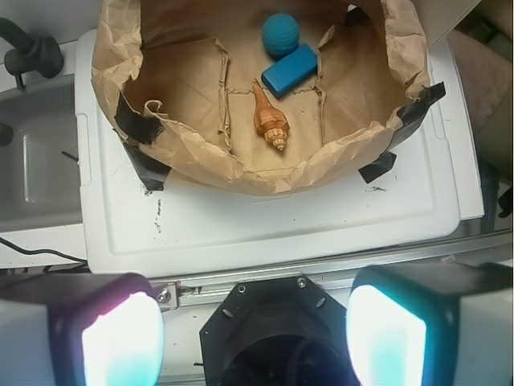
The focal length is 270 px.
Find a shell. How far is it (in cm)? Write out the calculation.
Position in the image: (269, 120)
Edges: (254, 125), (276, 108)
Size in the image = √((276 − 254)² + (125 − 108)²) = 28 px
True size ≈ 2.8 cm
Distance from the camera = focal length × true size / size in the image = 270 × 2.8 / 28 = 27.0 cm
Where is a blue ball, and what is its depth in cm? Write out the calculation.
Position in the image: (280, 34)
Edges: (262, 35), (299, 35)
Size in the image = 299 − 262 = 37 px
True size ≈ 3.9 cm
Distance from the camera = focal length × true size / size in the image = 270 × 3.9 / 37 = 28.5 cm
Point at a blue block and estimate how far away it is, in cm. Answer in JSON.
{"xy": [290, 69], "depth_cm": 27.7}
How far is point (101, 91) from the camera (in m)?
0.181
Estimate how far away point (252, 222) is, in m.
0.284
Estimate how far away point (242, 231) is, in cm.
28.4
